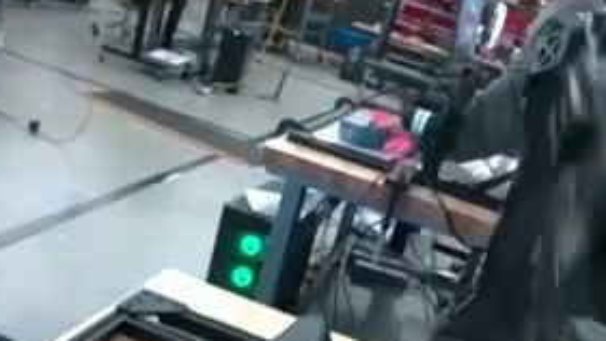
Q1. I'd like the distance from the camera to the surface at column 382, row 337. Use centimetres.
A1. Approx. 253.9cm.

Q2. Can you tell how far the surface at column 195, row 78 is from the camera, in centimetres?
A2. Approx. 603.3cm.

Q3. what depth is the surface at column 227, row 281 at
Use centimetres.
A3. Approx. 238.3cm.

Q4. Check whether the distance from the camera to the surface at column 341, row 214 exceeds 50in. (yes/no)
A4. Yes.

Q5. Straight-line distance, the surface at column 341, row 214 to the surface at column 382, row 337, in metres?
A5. Approx. 0.528m.

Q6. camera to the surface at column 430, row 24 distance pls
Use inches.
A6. Approx. 139.5in.

